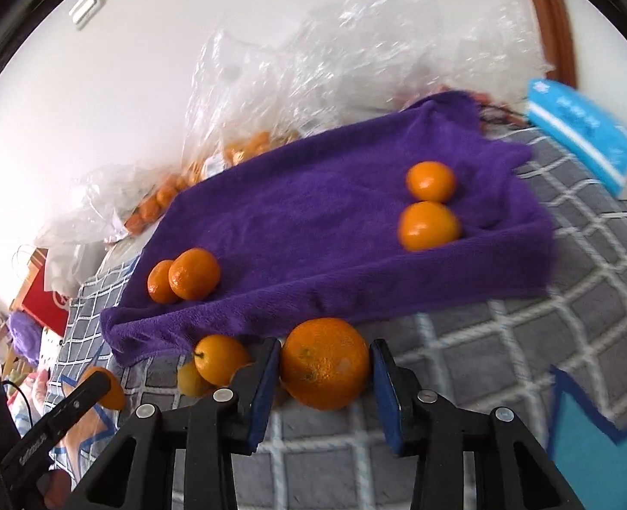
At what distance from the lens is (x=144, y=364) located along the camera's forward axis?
0.182 meters

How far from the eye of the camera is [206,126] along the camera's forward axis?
35.5cm

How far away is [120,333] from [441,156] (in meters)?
0.317

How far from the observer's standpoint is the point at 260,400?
0.242 ft

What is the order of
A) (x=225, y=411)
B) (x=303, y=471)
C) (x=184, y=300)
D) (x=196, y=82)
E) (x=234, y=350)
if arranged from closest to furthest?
(x=225, y=411) < (x=303, y=471) < (x=234, y=350) < (x=184, y=300) < (x=196, y=82)

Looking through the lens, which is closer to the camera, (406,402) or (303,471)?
(406,402)

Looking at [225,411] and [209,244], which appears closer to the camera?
[225,411]

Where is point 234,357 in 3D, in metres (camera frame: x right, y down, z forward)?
(-0.044, 0.056, 0.135)

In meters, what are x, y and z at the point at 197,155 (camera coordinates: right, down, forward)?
(-0.185, -0.161, 0.375)

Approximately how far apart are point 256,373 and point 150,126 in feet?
1.717

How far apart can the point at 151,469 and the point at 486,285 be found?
15.6cm

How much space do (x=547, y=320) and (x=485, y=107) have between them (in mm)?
273

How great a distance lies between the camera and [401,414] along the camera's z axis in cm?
6.4

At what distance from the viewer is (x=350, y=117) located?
11.46 inches

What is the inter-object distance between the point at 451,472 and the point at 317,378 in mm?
60

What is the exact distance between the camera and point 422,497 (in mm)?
35

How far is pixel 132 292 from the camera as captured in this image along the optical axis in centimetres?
20.7

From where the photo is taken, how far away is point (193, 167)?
1.264 feet

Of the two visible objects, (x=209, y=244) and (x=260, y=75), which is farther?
(x=260, y=75)

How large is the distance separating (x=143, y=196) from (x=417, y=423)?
0.466 meters

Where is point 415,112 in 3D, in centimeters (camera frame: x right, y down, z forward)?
(10.6, -15.5, 24.1)

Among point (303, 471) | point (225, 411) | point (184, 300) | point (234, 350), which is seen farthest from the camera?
point (184, 300)

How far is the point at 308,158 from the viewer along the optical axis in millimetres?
281
